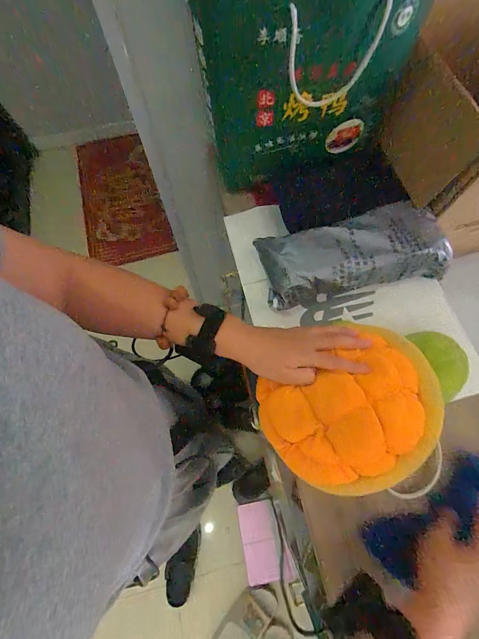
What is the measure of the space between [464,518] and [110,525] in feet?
1.372

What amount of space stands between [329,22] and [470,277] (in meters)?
0.649

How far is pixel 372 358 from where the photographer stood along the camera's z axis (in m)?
0.383

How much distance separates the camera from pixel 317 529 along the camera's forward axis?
1.887ft

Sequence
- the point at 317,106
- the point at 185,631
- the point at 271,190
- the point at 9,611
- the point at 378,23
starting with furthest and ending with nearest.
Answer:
the point at 185,631 > the point at 271,190 > the point at 317,106 > the point at 378,23 > the point at 9,611

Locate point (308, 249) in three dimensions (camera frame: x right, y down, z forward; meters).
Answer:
(0.101, -0.101, 0.438)

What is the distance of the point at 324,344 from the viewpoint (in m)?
0.394

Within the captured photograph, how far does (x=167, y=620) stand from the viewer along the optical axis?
3.594 ft

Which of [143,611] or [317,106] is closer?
[317,106]

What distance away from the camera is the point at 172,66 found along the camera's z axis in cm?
41.3

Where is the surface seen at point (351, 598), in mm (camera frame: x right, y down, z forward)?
(123, 306, 330)

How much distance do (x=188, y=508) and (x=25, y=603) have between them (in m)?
0.358

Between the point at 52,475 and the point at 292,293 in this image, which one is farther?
the point at 292,293

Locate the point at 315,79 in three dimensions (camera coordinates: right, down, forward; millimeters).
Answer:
(98, -310, 388)

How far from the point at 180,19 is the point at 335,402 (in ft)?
1.610

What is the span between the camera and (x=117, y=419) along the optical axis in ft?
0.751

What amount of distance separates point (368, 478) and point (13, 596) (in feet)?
1.088

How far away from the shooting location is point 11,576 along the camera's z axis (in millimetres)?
139

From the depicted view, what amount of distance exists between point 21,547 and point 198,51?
519mm

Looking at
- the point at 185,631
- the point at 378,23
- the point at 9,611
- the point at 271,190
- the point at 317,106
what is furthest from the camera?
the point at 185,631

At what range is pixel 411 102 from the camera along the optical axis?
45.1cm

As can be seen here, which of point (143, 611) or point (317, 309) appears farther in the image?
point (143, 611)

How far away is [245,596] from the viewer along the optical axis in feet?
3.656
